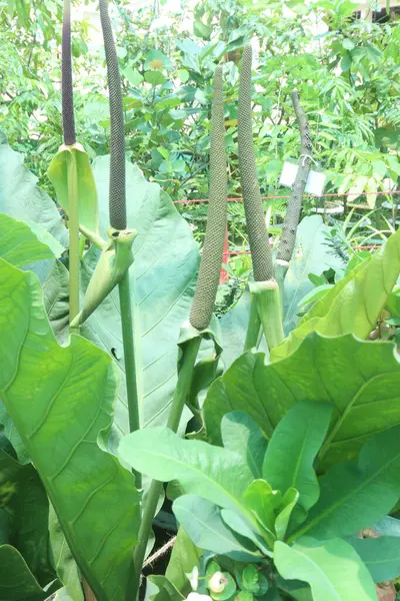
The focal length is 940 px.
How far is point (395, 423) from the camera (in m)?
1.120
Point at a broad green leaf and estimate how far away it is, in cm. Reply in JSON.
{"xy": [151, 290], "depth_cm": 161.3}
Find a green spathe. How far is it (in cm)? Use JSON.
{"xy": [82, 184], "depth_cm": 140.3}
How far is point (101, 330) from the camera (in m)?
1.578
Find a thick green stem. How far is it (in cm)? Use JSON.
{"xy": [173, 426], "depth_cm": 126.8}
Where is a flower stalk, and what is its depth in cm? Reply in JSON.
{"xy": [197, 307], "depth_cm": 120.7}
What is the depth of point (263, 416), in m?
1.186
